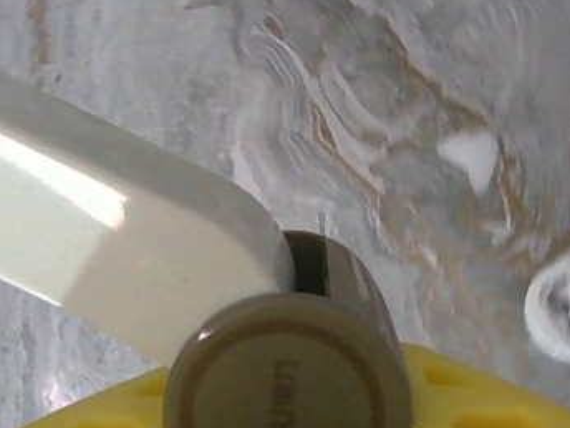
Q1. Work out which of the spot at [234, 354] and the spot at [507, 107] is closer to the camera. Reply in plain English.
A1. From the camera's viewpoint, the closer of the spot at [234, 354] and the spot at [507, 107] is the spot at [234, 354].

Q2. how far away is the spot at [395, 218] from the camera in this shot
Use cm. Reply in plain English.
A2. The range from the camera to the spot at [395, 218] is 21.5 cm.

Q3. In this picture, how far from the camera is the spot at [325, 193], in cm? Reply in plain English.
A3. In camera coordinates, the spot at [325, 193] has a depth of 22.4 cm.

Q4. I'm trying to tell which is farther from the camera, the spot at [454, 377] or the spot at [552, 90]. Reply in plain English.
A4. Of the pair the spot at [454, 377] and the spot at [552, 90], the one farther out is the spot at [552, 90].

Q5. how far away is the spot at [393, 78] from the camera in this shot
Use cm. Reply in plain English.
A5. From the lens, the spot at [393, 78] is about 23.1 cm away.

